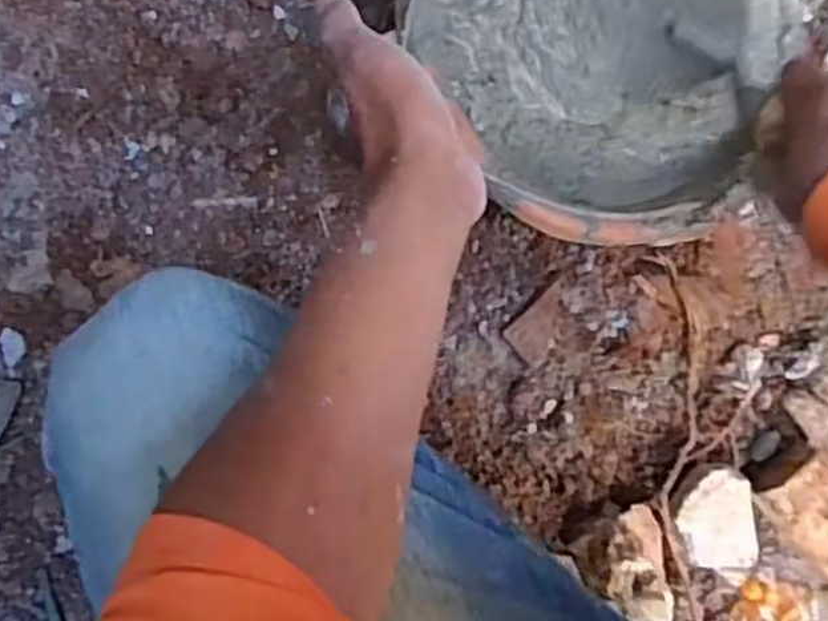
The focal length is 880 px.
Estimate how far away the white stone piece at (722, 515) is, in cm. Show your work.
Opposite edges: (725, 467), (725, 575)
Actual span ≈ 8.1 cm
Span in the image = 575 - 467 = 108 px
Distance from the camera = focal length × actual span / span in the image = 880 × 8.1 / 108 = 66.0 cm
